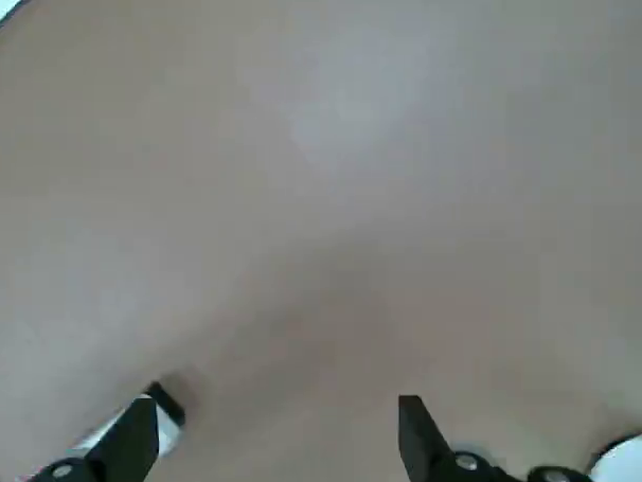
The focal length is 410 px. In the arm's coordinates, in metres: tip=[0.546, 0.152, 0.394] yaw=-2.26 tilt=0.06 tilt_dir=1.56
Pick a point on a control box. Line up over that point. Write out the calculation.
Control box: at (168, 423)
Where the gripper would land: (313, 252)
Error right in the picture: about -0.188 m
Error up in the picture: about -0.221 m
Picture right, in the arm's axes = (cos(yaw), sin(yaw)) = (cos(-2.26), sin(-2.26)) = (-0.636, -0.772)
Picture up, in the arm's axes = (-sin(yaw), cos(yaw)) = (0.772, -0.636)
Move = error right * picture right + error up * picture up = -0.188 * (-0.636, -0.772) + (-0.221) * (0.772, -0.636) = (-0.051, 0.286) m
Goal = tip + move = (0.546, 0.152) + (-0.051, 0.286) = (0.495, 0.438) m
Distance to move = sqrt((-0.051)^2 + 0.286^2) = 0.291 m
Lined up before moving (within 0.02 m)? 0.291 >= 0.02, so no
